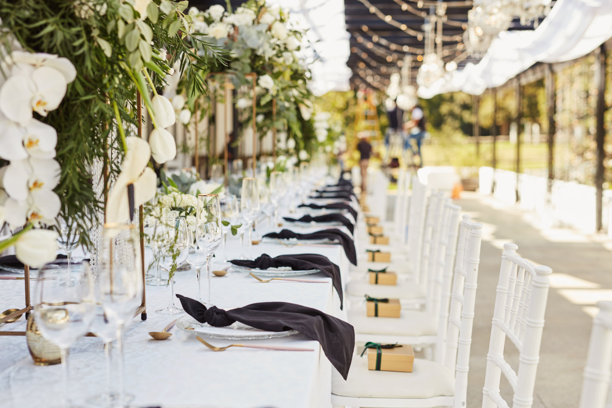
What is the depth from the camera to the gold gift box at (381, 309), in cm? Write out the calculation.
Opposite edges: (366, 308), (400, 308)
Actual span parallel to the image plane ≈ 15.2 cm
Apparent span = 400 - 366 = 34 px
Focal length ≈ 550 px
Depth = focal length × actual span / apparent span = 550 × 15.2 / 34 = 245.9 cm
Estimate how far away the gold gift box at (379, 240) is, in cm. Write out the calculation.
Opposite edges: (369, 239), (389, 240)
Actual span parallel to the image plane ≈ 14.2 cm
Apparent span = √((389 - 369)² + (240 - 239)²) = 20 px
Depth = focal length × actual span / apparent span = 550 × 14.2 / 20 = 390.5 cm
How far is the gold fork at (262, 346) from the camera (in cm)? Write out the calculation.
Opposite edges: (196, 338), (313, 350)
Actual span parallel to the image plane ≈ 24.6 cm
Apparent span = √((313 - 196)² + (350 - 338)²) = 118 px
Depth = focal length × actual span / apparent span = 550 × 24.6 / 118 = 114.7 cm
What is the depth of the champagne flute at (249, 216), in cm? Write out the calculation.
Opposite edges: (250, 177), (249, 259)
Actual span parallel to the image plane ≈ 29.1 cm
Apparent span = √((250 - 249)² + (259 - 177)²) = 82 px
Depth = focal length × actual span / apparent span = 550 × 29.1 / 82 = 195.2 cm
